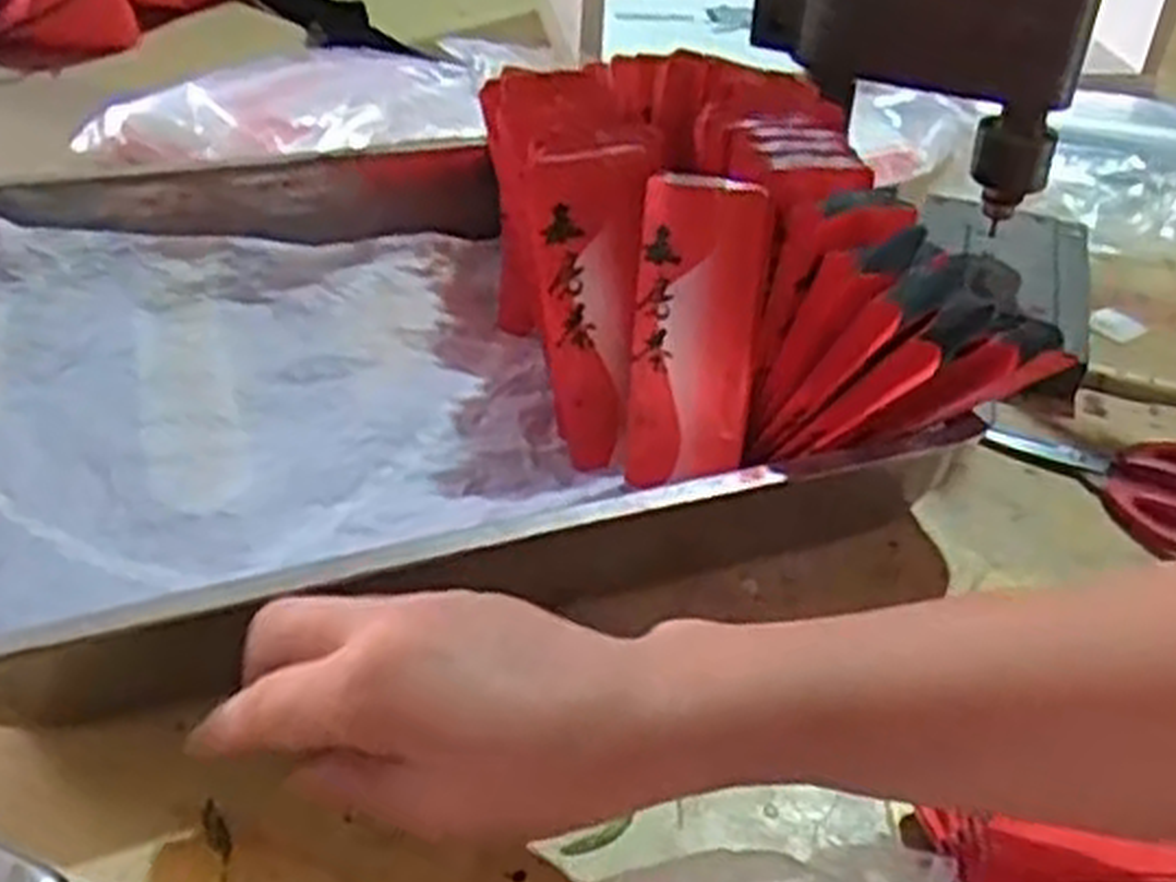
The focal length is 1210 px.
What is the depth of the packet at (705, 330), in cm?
54.0
